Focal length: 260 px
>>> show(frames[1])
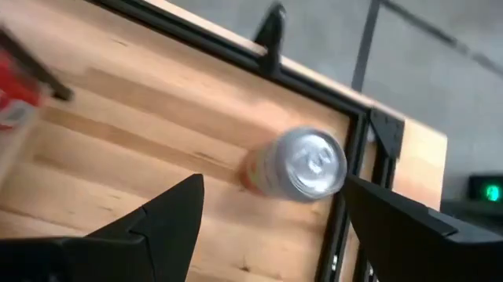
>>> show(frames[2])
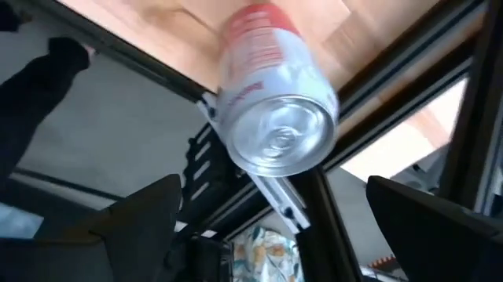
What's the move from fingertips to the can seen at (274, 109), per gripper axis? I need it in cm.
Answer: Shift 0.2 cm left, 2.8 cm up and 1.9 cm forward.
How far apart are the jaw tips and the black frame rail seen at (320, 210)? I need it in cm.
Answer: Estimated at 12.7 cm.
